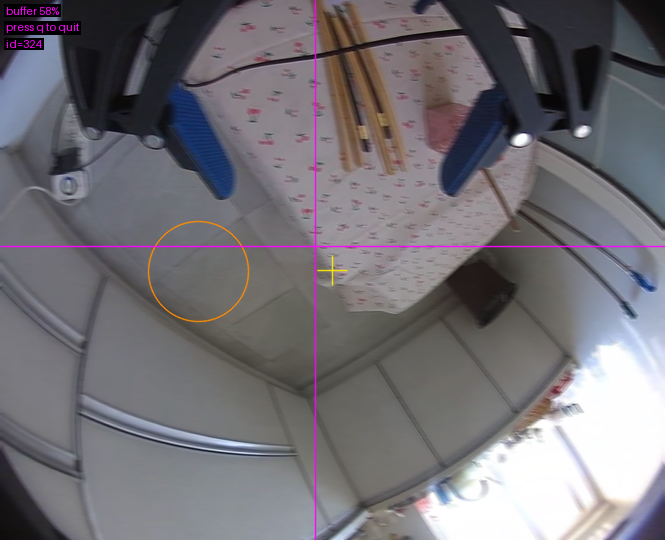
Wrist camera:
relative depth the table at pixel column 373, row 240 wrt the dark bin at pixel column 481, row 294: -54 centimetres.
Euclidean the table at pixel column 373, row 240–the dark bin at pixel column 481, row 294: 79 centimetres.
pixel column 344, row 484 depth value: 82 centimetres.
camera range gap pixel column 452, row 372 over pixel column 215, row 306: 34 centimetres.
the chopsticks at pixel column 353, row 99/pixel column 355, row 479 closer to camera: The chopsticks at pixel column 353, row 99.
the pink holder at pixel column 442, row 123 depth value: 30 centimetres.
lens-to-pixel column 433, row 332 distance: 123 centimetres.
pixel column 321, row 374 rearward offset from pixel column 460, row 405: 33 centimetres.
